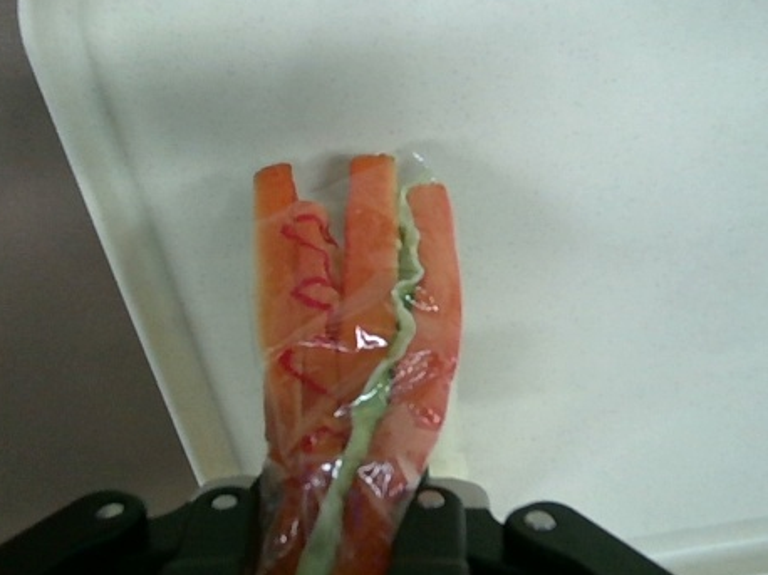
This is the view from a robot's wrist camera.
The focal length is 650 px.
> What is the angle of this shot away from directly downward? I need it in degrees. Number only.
26
